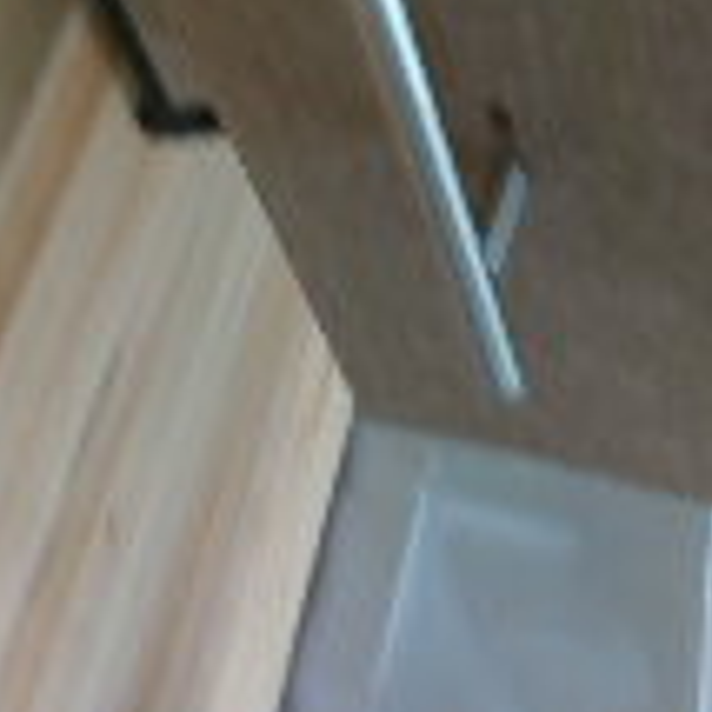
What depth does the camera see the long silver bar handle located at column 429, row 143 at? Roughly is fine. 188 mm
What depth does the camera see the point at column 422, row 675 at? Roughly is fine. 671 mm
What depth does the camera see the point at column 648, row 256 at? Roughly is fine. 232 mm
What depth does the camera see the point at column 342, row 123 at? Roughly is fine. 254 mm
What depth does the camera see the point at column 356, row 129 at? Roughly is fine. 253 mm
